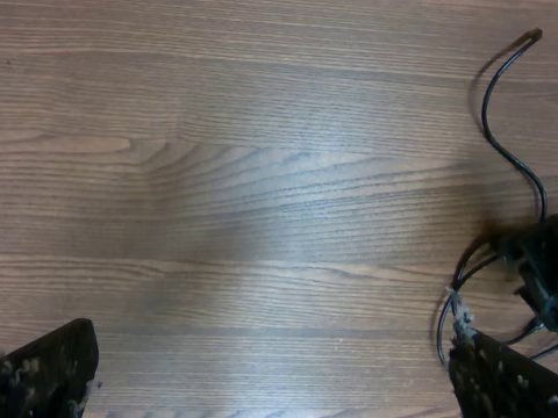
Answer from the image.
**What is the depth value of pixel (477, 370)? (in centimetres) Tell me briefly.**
Around 8.3 centimetres.

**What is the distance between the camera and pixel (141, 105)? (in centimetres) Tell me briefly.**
Approximately 38.8 centimetres.

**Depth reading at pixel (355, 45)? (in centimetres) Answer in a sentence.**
Its depth is about 41.0 centimetres.

